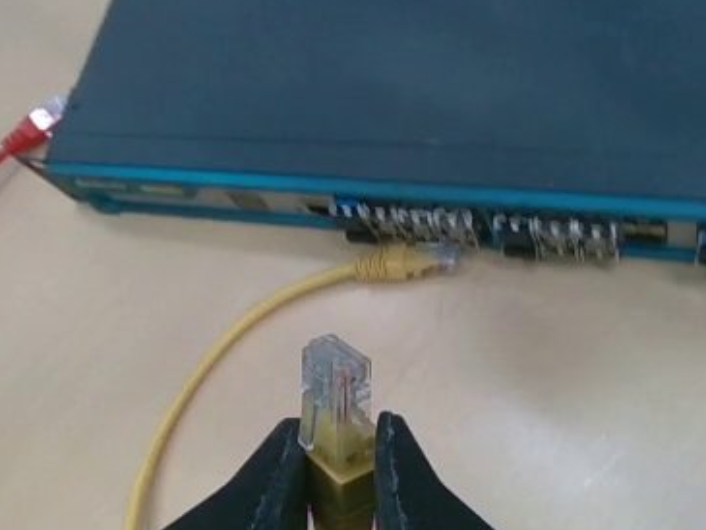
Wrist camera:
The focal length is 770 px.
depth from camera for the yellow plug @ [339, 385]
In cm, please. Round it.
13 centimeters
Tell me how far into the scene the dark teal switch box @ [561, 24] sits, measured from the camera. In cm, please. Round it.
29 centimeters
Could you estimate how far the spot at [571, 275] is from the camera (cm)? Round it.
30 centimeters
what's the gap in depth from the spot at [323, 380] to the spot at [637, 525]
In cm, please. Round it.
12 centimeters
distance from camera to the spot at [252, 345] (cm)? Round it.
34 centimeters
